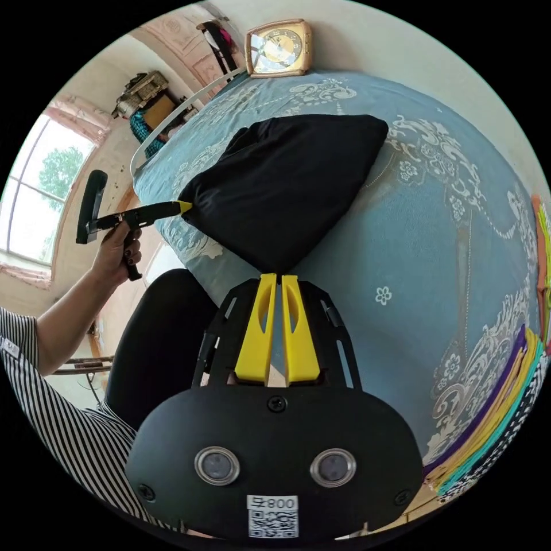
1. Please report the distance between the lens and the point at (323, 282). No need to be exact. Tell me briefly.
I'd estimate 272 millimeters.
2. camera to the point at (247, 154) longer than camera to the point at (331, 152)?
yes
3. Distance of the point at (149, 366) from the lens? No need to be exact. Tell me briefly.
About 247 millimeters.
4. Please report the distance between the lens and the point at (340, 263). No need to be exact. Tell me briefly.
269 millimeters from the camera.
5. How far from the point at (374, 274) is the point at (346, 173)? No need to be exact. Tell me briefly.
They're about 212 millimeters apart.
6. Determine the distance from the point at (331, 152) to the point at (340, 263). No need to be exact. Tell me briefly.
My estimate is 254 millimeters.
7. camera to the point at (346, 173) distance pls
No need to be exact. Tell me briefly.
Estimated at 271 millimeters.
